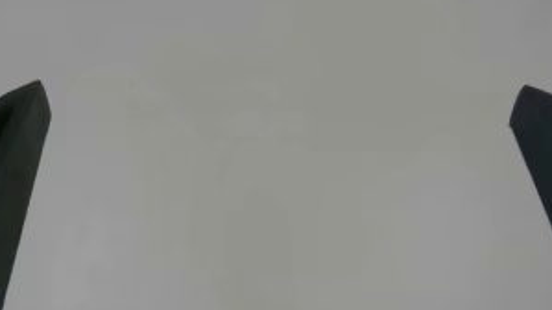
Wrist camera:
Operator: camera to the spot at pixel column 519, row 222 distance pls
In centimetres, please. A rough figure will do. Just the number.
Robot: 29
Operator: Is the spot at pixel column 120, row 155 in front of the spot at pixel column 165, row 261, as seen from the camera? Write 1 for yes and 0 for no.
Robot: 0
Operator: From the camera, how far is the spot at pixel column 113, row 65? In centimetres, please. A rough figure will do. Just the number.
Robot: 36
